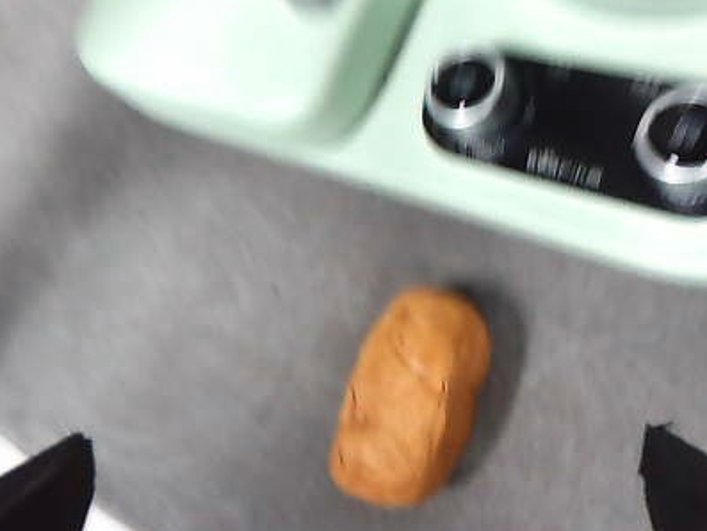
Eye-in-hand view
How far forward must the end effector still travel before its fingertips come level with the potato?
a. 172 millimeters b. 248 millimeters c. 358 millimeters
a
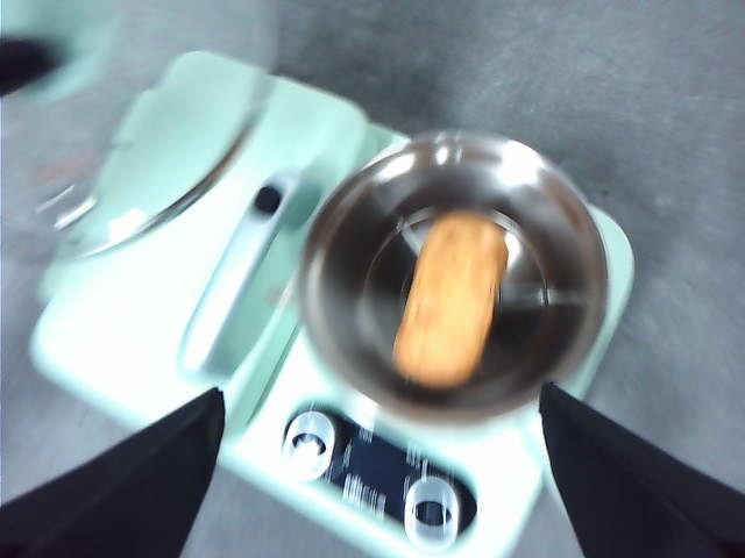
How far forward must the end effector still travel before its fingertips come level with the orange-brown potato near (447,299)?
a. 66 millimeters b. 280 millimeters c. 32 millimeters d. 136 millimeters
d
